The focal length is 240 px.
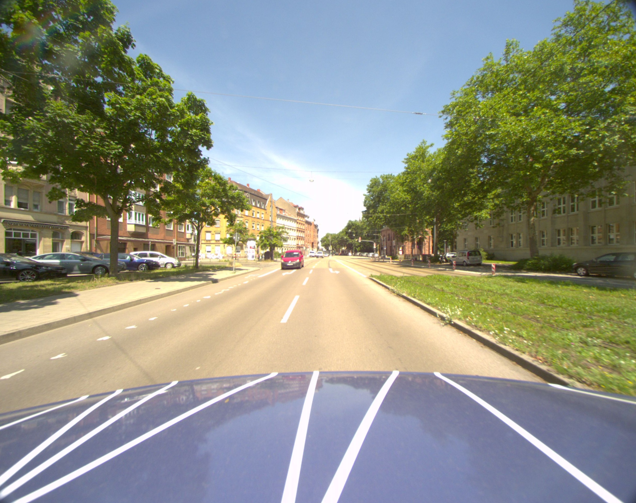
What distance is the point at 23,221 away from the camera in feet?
66.5

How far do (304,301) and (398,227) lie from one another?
46035 mm

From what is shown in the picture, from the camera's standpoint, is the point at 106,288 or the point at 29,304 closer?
the point at 29,304

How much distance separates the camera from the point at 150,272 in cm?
1658

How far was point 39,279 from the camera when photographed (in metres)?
10.7

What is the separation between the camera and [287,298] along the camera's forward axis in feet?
27.8

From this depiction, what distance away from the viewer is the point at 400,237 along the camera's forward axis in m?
61.0

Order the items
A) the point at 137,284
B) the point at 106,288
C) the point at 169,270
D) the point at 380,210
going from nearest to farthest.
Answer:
the point at 106,288
the point at 137,284
the point at 169,270
the point at 380,210

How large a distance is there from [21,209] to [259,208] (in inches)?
1938

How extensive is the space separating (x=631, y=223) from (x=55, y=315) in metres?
37.0

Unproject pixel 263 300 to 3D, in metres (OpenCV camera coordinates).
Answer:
(-1.93, 1.73, 8.22)

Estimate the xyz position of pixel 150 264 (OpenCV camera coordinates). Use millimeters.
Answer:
(-12215, 945, 17060)

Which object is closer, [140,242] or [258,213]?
[140,242]

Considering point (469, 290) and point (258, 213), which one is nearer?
point (469, 290)

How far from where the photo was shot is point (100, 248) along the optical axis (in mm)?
27077

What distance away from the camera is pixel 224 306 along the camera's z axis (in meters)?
7.60

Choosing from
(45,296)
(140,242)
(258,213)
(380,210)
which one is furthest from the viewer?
(258,213)

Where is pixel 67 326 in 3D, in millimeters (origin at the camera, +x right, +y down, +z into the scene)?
(-5804, 1736, 5412)

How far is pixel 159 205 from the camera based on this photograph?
13.8 m

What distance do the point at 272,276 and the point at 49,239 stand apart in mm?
23034

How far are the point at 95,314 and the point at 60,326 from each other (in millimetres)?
935

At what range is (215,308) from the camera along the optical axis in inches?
286

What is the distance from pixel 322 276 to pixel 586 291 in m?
10.8
